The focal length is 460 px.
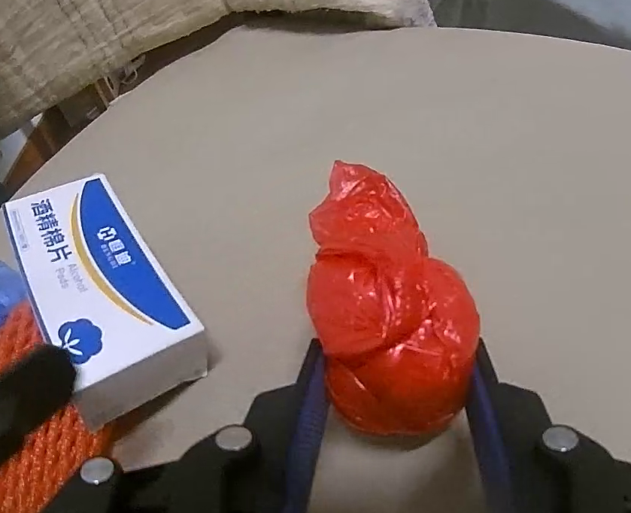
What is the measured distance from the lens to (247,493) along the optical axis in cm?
7.2

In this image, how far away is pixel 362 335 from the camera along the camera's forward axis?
106mm

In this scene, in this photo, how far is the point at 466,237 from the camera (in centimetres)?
17.9

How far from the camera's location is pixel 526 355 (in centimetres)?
14.0

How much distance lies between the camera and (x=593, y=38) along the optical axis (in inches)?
17.36

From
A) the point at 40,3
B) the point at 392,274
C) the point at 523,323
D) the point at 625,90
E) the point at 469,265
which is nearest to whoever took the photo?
the point at 392,274

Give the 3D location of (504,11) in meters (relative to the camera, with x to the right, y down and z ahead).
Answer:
(0.300, -0.410, 0.642)

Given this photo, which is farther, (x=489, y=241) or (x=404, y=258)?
(x=489, y=241)

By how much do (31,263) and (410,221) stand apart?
0.144 m

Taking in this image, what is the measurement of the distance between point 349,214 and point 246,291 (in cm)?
7.4

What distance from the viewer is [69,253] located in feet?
0.540

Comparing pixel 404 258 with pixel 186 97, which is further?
pixel 186 97

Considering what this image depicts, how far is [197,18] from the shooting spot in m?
0.408

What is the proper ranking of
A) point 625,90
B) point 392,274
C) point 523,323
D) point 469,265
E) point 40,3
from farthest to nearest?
point 40,3
point 625,90
point 469,265
point 523,323
point 392,274

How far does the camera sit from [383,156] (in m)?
0.229

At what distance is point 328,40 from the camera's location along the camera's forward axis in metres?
0.348

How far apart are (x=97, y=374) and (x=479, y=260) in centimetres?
14.5

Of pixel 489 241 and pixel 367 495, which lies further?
pixel 489 241

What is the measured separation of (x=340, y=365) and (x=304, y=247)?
0.328ft

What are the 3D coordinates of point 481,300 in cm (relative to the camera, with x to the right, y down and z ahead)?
(6.0, 1.6, 15.9)

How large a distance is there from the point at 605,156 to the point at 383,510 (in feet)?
0.593

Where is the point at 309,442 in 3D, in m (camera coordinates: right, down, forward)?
(-0.002, 0.039, 0.092)

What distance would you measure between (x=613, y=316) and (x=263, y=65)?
31.6 cm
